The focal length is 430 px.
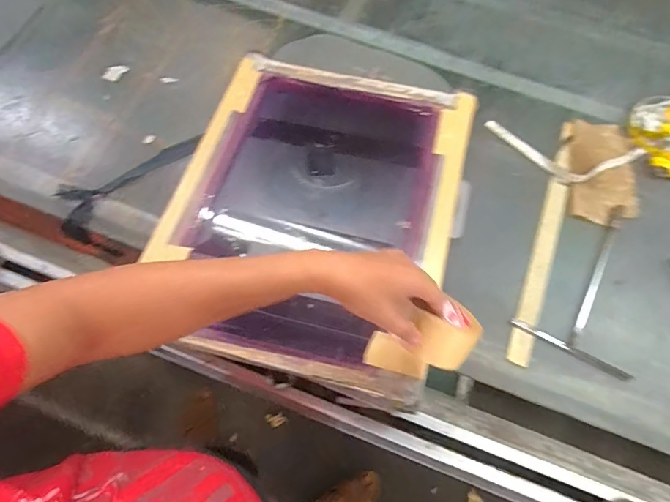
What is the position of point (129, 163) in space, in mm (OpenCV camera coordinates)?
(-358, -153, 778)

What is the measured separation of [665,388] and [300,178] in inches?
25.60

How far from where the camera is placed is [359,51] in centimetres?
83.9

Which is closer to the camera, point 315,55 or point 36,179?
point 36,179

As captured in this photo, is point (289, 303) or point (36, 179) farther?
point (36, 179)

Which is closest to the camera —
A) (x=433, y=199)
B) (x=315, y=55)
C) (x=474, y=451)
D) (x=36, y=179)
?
(x=474, y=451)

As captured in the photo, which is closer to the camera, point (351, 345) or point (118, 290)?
point (118, 290)

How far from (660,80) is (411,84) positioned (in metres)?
0.485

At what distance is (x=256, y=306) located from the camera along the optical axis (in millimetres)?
417

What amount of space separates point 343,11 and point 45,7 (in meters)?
0.602

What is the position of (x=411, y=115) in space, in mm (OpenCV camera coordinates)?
(136, -236, 749)

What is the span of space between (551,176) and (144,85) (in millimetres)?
777

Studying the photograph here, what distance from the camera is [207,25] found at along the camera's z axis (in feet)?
2.918

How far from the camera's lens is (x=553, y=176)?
754mm

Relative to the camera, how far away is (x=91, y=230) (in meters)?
0.742

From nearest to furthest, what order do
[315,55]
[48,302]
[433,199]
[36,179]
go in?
[48,302] → [433,199] → [36,179] → [315,55]

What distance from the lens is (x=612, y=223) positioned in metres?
0.717

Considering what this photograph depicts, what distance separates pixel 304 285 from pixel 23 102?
74.5 centimetres

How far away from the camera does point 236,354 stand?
602 millimetres

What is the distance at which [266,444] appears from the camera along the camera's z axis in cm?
133.9

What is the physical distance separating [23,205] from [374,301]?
2.222 feet

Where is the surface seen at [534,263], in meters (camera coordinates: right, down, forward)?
(0.333, 0.021, 0.699)

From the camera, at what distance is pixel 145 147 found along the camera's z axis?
792mm
